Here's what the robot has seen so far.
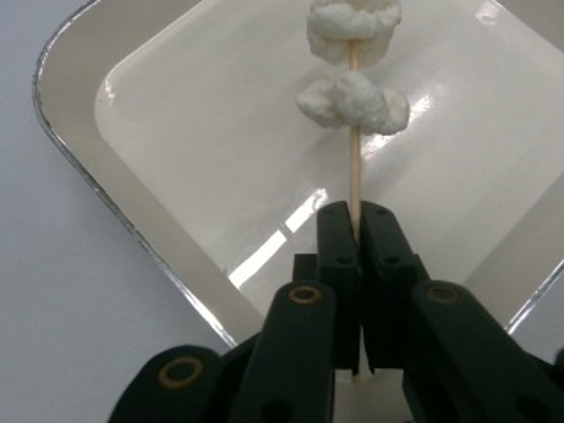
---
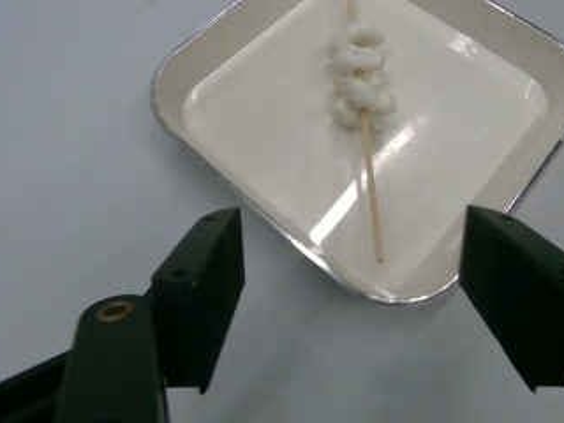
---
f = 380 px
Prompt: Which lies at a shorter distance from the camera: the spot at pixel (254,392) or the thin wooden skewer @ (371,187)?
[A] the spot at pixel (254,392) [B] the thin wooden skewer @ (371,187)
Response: A

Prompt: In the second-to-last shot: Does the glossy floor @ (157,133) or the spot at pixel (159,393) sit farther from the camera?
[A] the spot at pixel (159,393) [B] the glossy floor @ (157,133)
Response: B

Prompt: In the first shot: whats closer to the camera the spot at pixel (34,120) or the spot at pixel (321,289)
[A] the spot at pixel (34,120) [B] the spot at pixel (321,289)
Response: B

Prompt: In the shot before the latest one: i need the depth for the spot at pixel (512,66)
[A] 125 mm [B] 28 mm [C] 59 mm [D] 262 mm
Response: A

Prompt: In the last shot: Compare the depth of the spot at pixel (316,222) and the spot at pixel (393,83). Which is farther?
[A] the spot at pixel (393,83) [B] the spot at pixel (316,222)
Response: A

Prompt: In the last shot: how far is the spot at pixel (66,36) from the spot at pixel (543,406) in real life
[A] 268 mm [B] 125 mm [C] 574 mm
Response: A

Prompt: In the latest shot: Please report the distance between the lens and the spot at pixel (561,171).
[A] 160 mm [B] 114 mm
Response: A

